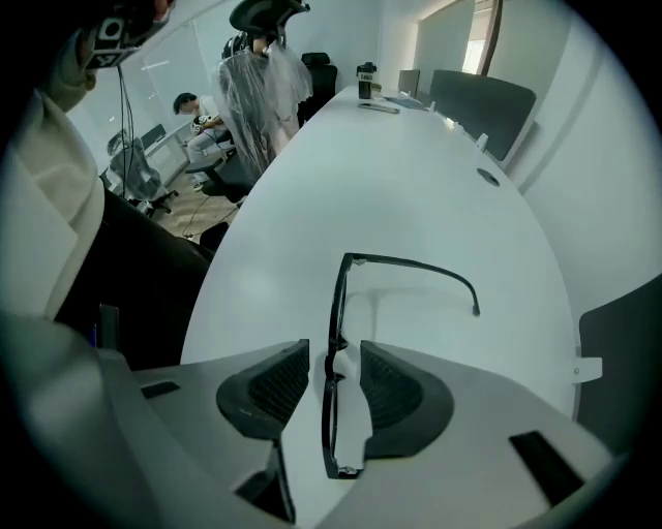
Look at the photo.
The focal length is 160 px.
- what is the distance from camera to pixel (393, 311) minus the distance to pixel (394, 366)
- approx. 7.5 centimeters
- How far off is the white table at (414, 155) from whoever took this picture?
- approx. 27.0 centimeters
- Can you tell how far pixel (396, 212) is from the camera?
- approx. 19.2 centimeters
- How much further from the camera does pixel (413, 169) appear to be than pixel (206, 344)?
- approx. 11.2 centimeters
- Checking: how far is the white table at (414, 155) from pixel (396, 212)?
- approx. 20.2 centimeters
- Estimate, in the real 3D scene, the distance from pixel (394, 366) to pixel (388, 186).
- approx. 23.4 centimeters
